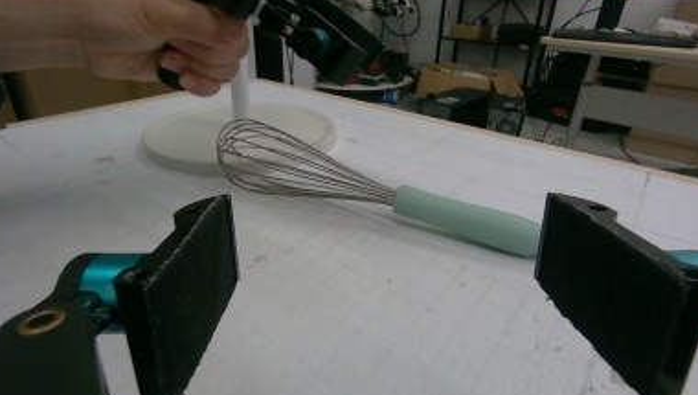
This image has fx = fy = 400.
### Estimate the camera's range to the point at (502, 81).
2.64 m

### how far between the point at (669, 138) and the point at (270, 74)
2.16 m

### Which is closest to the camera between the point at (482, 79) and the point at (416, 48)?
the point at (482, 79)

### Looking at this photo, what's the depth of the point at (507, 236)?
0.26 m

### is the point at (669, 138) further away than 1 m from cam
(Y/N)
Y

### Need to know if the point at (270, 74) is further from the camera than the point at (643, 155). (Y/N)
N

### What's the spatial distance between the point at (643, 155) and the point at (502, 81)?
0.92 m

